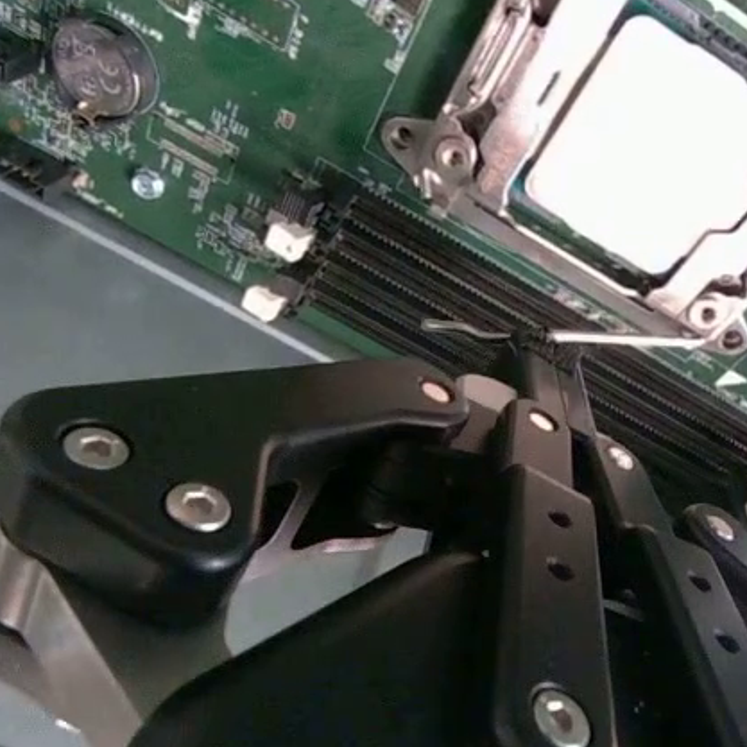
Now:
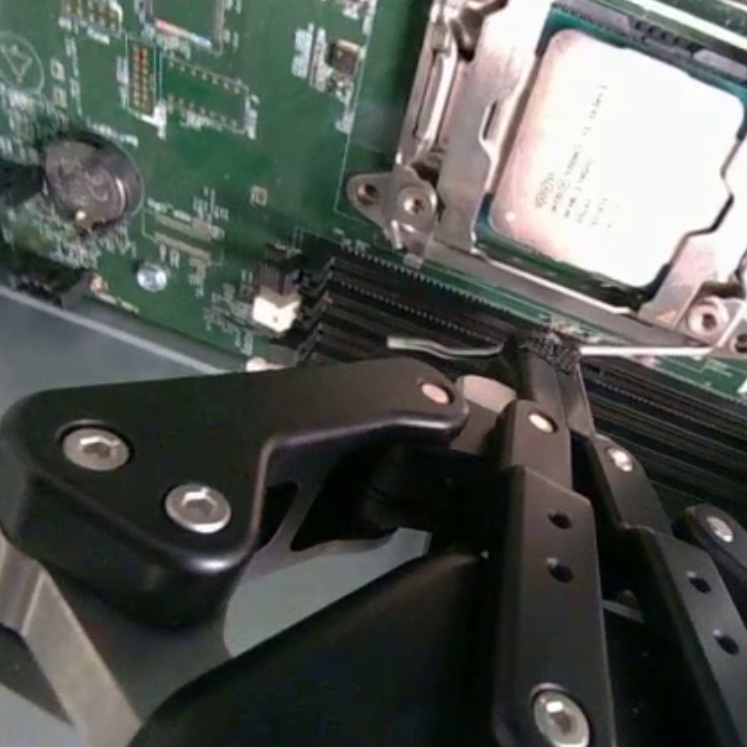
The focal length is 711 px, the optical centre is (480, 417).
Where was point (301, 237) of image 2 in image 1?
[322, 169]
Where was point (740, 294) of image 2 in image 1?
[742, 294]
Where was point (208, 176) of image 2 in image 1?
[235, 89]
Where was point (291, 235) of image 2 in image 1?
[311, 165]
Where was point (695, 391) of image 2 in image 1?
[678, 378]
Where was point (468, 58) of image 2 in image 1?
[540, 22]
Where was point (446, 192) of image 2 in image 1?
[488, 150]
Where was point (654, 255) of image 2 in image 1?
[674, 247]
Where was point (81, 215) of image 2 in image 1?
[83, 105]
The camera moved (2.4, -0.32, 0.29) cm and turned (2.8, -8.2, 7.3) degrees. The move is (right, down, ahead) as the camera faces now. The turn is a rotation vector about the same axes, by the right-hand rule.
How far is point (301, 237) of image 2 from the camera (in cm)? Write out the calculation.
In image 1: (322, 169)
Lens distortion: small
Without the rotation = (322, 169) rotated by (-2.8, 8.2, -7.3) degrees = (401, 227)
Shift in x = 401 - 301 = 100 px
Pixels from centre = 401 - 480 = -79 px
Depth = (focal length * move right - pixels from centre * move ahead) / shift = (711 * 2.4 - (-79) * 0.29) / 100 = (1706.4 - (-22.91)) / 100 = 1729.31 / 100 = 17.3 cm
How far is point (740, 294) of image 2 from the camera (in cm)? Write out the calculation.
In image 1: (742, 294)
Lens distortion: small
Without the rotation = (742, 294) rotated by (-2.8, 8.2, -7.3) degrees = (845, 282)
Shift in x = 845 - 740 = 105 px
Pixels from centre = 845 - 480 = 365 px
Depth = (focal length * move right - pixels from centre * move ahead) / shift = (711 * 2.4 - 365 * 0.29) / 105 = (1706.4 - 105.85) / 105 = 1600.55 / 105 = 15.2 cm
